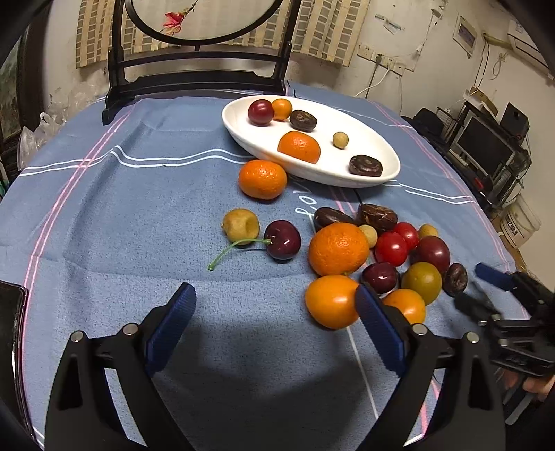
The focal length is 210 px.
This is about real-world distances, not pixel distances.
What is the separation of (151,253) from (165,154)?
13.4 cm

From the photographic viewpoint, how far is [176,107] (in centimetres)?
30.7

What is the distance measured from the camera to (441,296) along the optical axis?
0.16 metres

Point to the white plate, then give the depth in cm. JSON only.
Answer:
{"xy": [388, 162], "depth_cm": 26.3}

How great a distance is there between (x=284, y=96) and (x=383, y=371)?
1.351 ft

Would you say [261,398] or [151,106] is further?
[151,106]

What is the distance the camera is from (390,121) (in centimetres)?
49.8

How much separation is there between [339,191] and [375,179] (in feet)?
0.15

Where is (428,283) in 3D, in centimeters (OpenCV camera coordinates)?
(11.9, 4.3, 13.0)

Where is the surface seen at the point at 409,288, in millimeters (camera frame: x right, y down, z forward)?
(107, 47, 139)

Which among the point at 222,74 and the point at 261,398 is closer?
the point at 261,398

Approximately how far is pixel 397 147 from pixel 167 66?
1.07 meters

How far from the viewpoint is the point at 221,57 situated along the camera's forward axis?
294 mm

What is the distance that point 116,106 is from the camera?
0.911ft

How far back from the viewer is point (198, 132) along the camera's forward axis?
0.26m

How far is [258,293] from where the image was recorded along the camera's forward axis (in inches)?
5.47

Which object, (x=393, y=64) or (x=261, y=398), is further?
(x=393, y=64)

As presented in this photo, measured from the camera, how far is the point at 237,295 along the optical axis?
0.14 m
